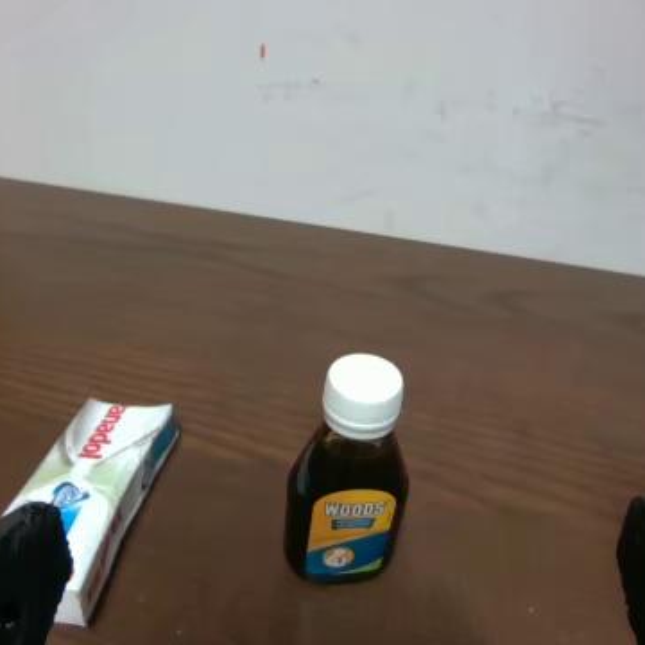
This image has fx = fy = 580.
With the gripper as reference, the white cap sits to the right.
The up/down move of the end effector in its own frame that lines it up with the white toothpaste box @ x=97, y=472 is 11.0 cm down.
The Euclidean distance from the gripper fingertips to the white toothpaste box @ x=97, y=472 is 21.1 cm.
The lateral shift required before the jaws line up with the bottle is 0.7 cm right.
